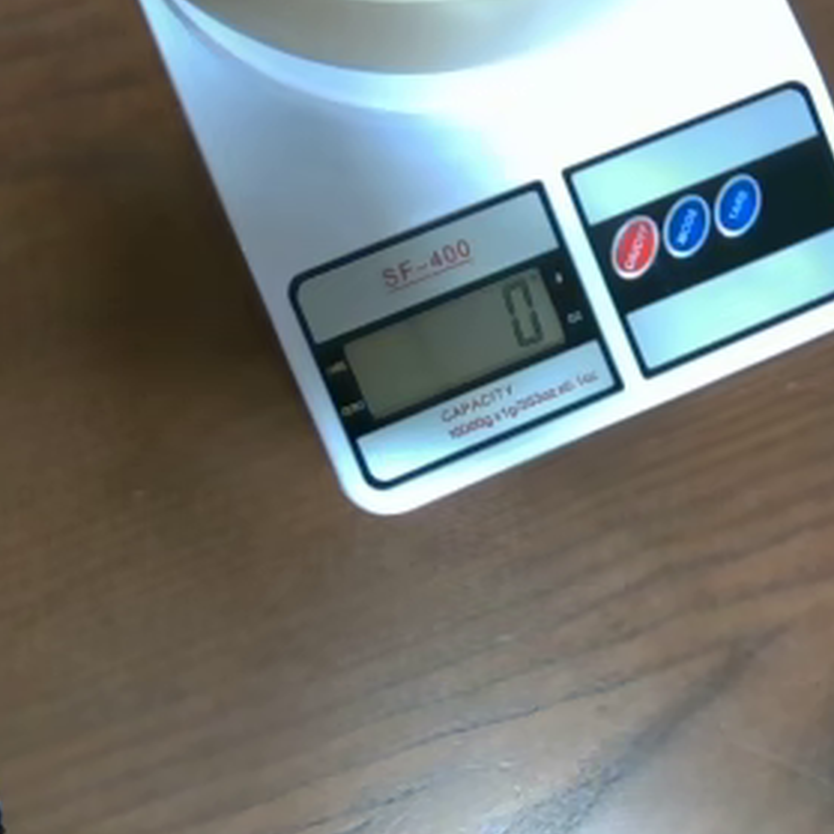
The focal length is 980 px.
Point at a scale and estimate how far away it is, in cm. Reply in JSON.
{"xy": [557, 228], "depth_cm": 23.7}
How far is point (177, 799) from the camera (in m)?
0.238
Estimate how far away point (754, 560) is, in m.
0.251
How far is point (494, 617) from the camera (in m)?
0.246
